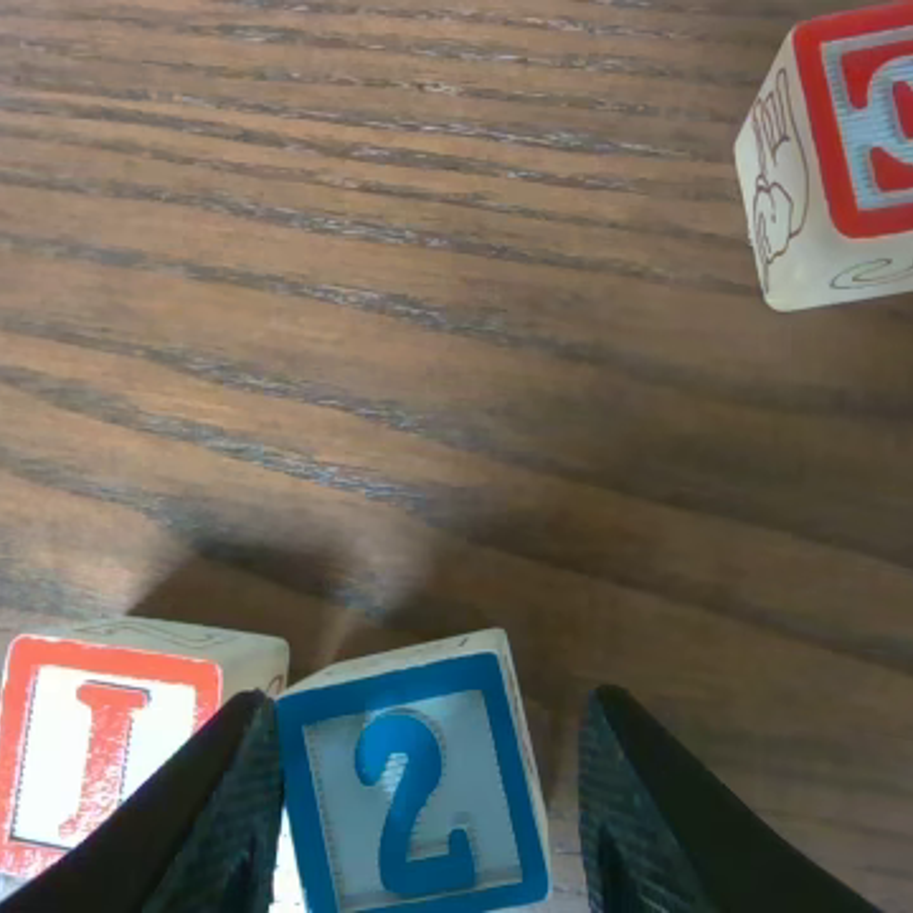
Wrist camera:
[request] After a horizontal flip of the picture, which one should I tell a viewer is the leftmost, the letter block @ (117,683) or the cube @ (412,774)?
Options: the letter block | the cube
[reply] the cube
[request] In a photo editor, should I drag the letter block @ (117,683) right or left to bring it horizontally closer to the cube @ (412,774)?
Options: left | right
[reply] right
